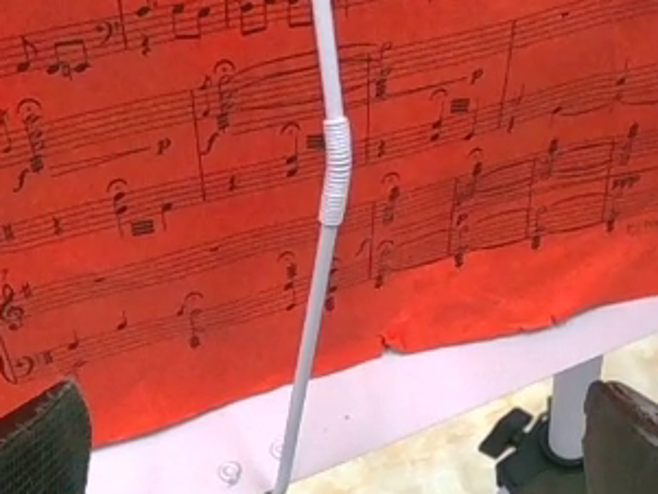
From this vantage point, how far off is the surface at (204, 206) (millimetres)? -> 191
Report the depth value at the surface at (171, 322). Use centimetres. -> 20.4
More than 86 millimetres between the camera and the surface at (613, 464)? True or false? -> true
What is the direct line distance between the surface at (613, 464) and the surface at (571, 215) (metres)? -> 0.114
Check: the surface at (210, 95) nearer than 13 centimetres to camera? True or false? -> false
